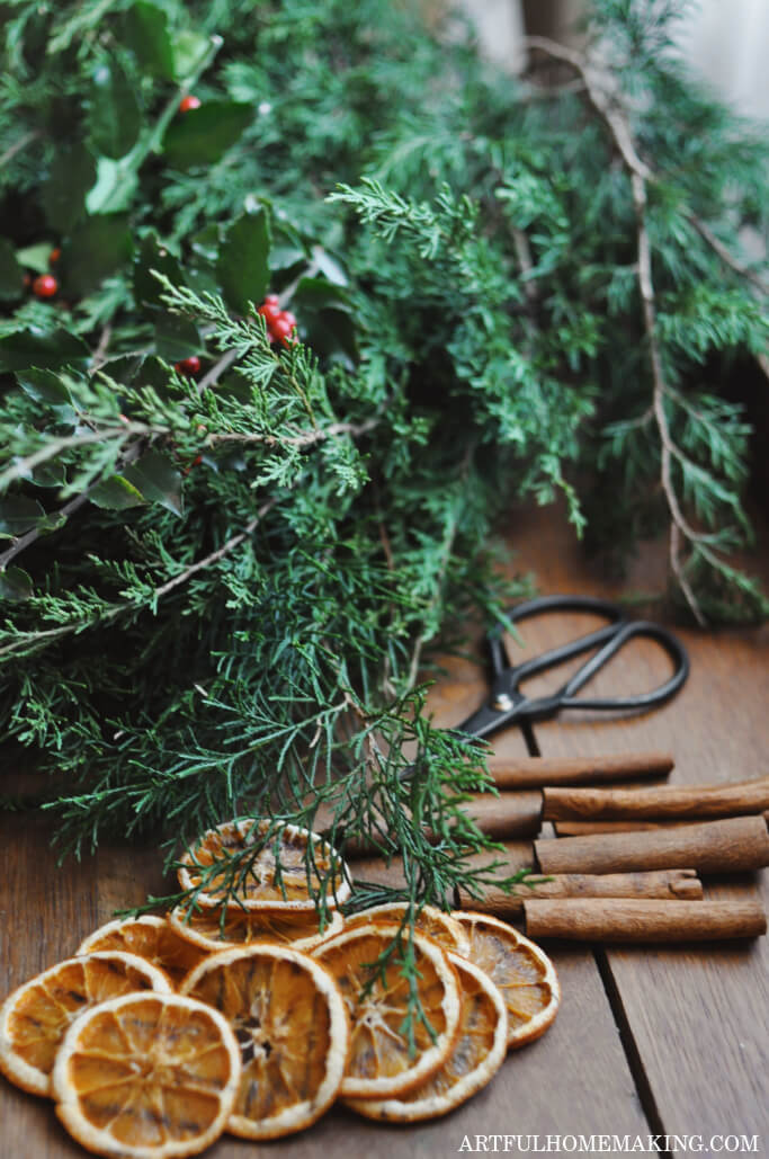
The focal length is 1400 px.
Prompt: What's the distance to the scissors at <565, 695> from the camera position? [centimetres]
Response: 61.7

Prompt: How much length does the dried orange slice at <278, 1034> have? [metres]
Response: 0.064

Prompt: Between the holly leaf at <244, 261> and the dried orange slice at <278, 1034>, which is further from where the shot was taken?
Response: holly leaf

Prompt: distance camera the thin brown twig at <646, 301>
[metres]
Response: 0.678

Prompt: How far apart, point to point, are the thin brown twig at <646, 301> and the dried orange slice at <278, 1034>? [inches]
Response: 15.3

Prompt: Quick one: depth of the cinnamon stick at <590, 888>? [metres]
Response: 0.537

